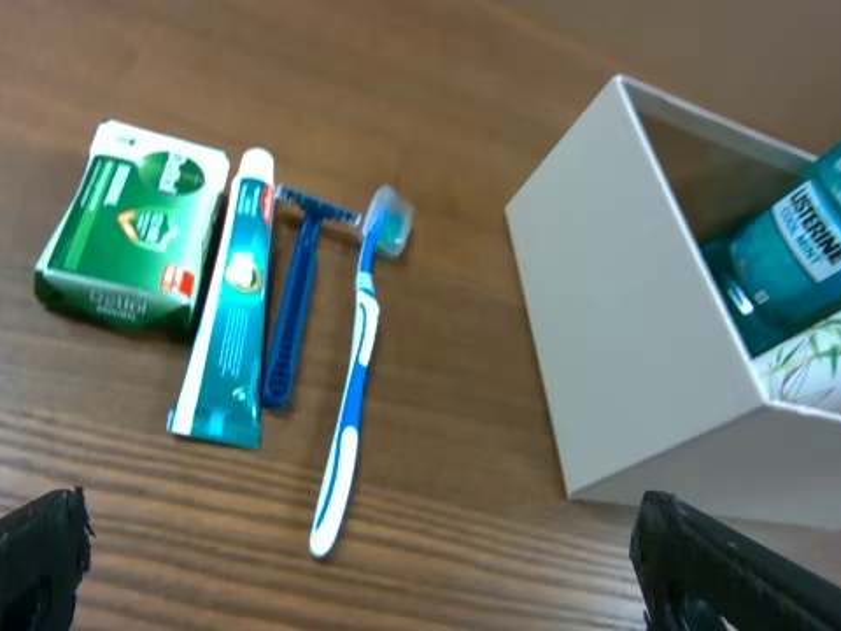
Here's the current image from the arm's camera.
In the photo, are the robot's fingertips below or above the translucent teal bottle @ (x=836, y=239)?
Below.
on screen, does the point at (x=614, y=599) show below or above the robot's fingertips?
Below.
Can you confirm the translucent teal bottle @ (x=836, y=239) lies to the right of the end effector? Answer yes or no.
Yes.
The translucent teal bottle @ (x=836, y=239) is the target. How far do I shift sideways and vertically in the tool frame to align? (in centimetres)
Right 24.9 centimetres, down 2.2 centimetres.
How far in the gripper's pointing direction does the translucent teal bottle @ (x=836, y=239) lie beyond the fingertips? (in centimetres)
About 21.5 centimetres.
